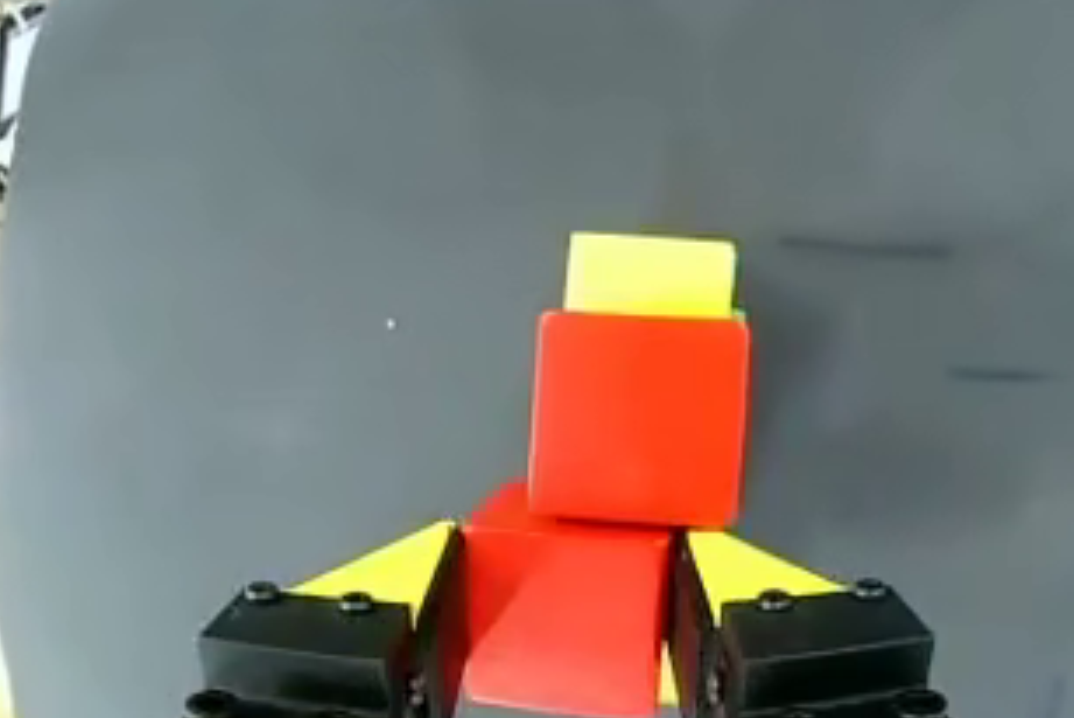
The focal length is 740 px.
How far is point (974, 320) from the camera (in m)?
0.205
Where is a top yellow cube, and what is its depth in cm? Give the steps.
Pixel: (620, 271)
Edges: (569, 272), (733, 280)
Apparent size = √((733 - 569)² + (280 - 272)²) = 164 px
Physical size ≈ 3.0 cm
Depth = focal length · physical size / apparent size = 740 · 3.0 / 164 = 13.5 cm
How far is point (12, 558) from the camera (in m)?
0.254
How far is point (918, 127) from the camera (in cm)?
21.3
